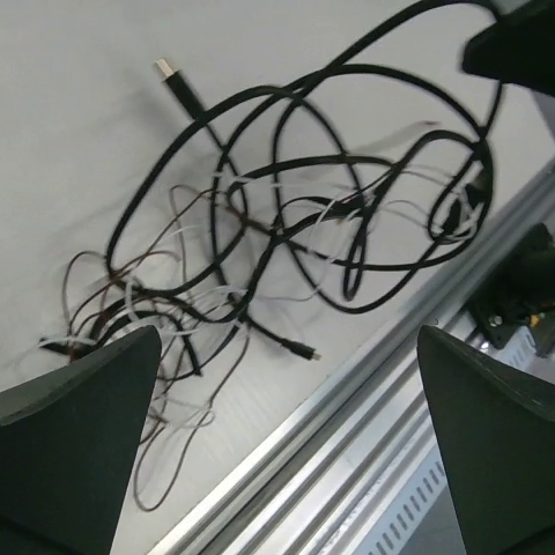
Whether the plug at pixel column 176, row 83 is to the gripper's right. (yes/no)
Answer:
no
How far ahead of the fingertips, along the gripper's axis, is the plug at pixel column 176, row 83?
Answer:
The axial distance from the jaws to the plug at pixel column 176, row 83 is 0.243 meters.
